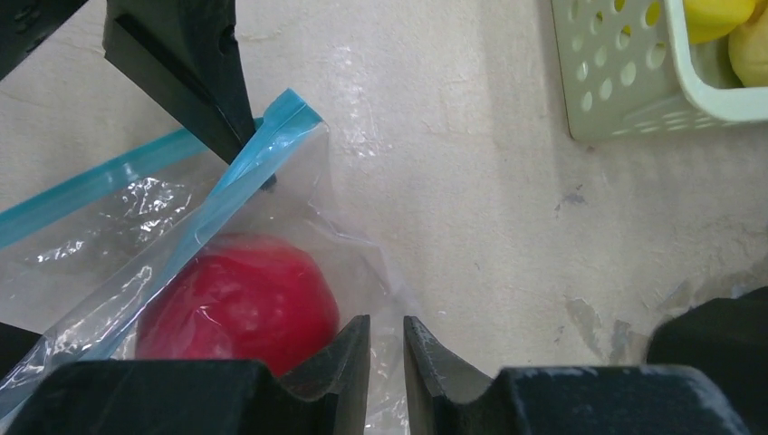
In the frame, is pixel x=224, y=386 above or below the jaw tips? below
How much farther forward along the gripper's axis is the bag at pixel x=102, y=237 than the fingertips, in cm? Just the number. 5.1
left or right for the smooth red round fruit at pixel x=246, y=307 left
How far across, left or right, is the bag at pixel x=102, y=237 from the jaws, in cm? 13.5 to the left
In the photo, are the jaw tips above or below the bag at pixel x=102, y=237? below
